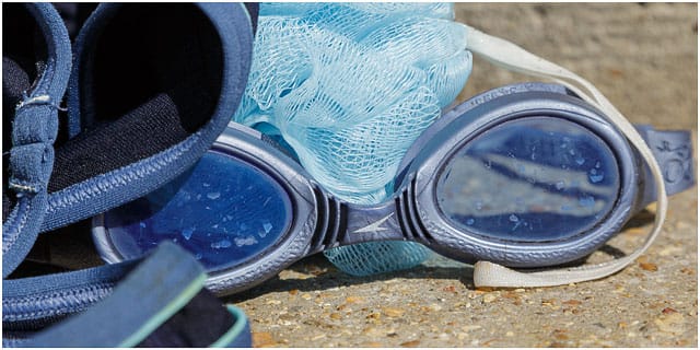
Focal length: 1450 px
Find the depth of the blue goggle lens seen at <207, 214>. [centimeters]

~40.4 cm

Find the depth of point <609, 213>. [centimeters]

~42.0 cm

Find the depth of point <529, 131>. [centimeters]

~41.5 cm

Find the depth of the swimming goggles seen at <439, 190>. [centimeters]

~41.1 cm

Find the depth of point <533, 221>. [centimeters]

~41.9 cm

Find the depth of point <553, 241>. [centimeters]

~41.9 cm

